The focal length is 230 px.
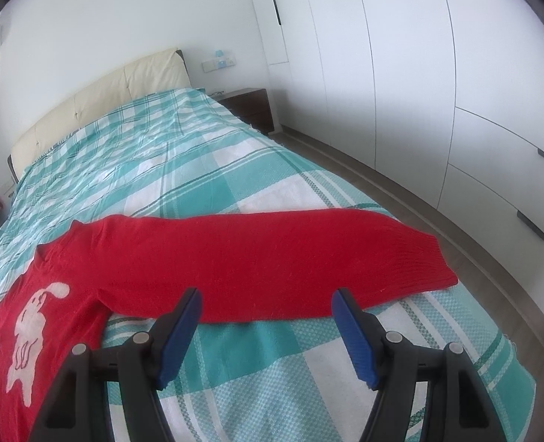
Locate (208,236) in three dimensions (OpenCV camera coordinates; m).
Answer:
(-0.061, 0.014, 0.216)

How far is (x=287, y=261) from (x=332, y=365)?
87 mm

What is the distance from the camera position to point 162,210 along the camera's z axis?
0.280 meters

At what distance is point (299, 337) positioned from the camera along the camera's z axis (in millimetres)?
136

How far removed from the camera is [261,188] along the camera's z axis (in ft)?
0.832

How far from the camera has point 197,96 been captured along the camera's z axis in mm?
1119

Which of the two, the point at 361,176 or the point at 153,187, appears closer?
the point at 153,187

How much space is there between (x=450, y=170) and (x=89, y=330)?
97.3 cm

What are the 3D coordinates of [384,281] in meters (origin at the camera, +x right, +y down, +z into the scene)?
(0.081, 0.043, 0.148)

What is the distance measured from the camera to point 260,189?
25.3 centimetres

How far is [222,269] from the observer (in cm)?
18.8

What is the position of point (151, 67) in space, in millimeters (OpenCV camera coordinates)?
(-777, -1027, 1120)

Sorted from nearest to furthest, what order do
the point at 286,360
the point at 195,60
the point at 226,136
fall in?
the point at 286,360 → the point at 226,136 → the point at 195,60

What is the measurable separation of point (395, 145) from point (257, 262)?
914mm

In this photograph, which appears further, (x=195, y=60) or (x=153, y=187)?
(x=195, y=60)

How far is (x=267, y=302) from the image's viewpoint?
160 millimetres

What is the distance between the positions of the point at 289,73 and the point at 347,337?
1.657 metres

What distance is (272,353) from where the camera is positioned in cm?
13.1

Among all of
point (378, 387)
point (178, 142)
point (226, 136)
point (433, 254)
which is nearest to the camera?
point (378, 387)

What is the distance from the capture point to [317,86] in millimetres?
1152

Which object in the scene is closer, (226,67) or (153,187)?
(153,187)

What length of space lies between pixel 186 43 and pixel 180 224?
67.42 inches

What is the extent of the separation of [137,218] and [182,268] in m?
0.136
